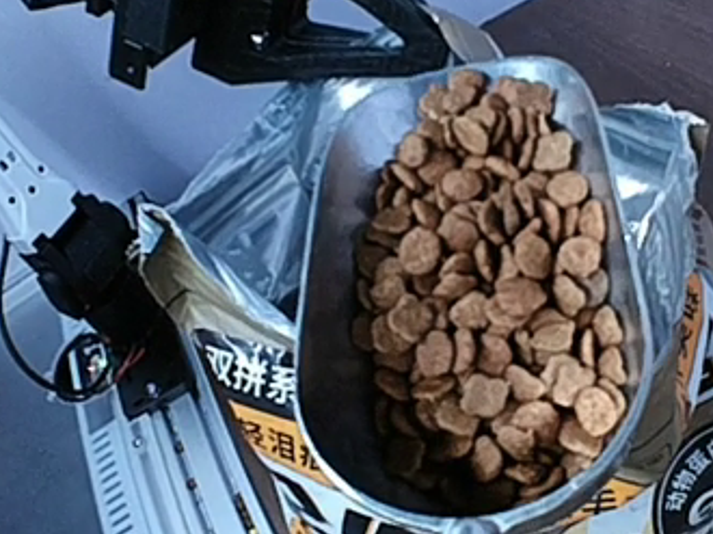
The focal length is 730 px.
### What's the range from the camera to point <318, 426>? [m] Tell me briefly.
Point <318, 426> appears at a camera distance of 0.122 metres.

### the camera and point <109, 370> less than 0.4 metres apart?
no

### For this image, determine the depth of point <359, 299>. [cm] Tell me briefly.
Measured from the camera, point <359, 299> is 14.5 centimetres away.

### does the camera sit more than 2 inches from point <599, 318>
yes

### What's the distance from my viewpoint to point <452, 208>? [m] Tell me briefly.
Relative to the camera, point <452, 208> sits at a depth of 0.148 metres.

